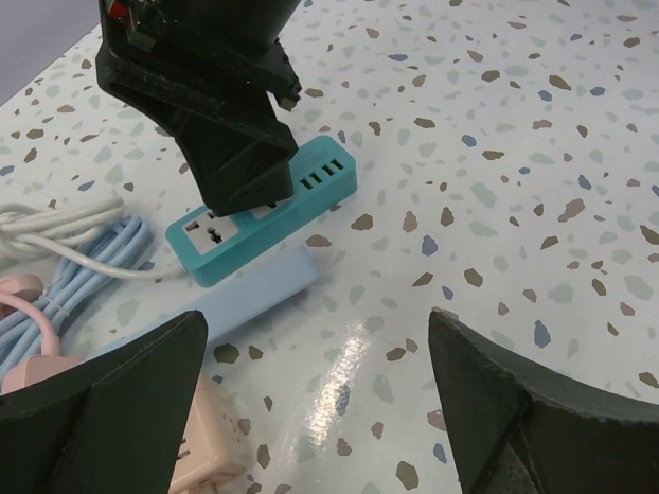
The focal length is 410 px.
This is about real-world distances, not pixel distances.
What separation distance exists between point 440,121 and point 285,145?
0.734 feet

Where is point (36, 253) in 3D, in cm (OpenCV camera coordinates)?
(-22.7, 0.5, 32.1)

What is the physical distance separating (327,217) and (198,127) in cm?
15.8

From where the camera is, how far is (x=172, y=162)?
395mm

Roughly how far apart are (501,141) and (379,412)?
0.867ft

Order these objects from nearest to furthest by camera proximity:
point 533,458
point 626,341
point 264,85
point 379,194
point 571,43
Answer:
point 533,458 → point 264,85 → point 626,341 → point 379,194 → point 571,43

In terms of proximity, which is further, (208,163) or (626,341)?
(626,341)

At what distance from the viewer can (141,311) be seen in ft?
1.05

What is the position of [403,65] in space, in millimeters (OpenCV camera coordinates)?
(79, -195, 441)

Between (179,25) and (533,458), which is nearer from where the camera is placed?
(533,458)

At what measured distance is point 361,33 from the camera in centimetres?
47.5

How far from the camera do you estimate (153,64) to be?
17.3cm

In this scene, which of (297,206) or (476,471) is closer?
(476,471)

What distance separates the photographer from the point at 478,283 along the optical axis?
0.31m

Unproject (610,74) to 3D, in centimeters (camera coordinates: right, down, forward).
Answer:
(28.5, -17.4, 40.9)

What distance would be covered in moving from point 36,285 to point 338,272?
226 millimetres

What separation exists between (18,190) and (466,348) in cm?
44.5

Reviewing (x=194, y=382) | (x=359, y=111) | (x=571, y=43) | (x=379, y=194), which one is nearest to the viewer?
(x=194, y=382)

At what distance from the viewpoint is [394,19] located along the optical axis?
0.48 meters

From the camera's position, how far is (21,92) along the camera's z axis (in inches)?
18.39

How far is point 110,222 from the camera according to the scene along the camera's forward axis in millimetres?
326

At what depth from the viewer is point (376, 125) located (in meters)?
0.40

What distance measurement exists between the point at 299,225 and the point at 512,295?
17.4 centimetres
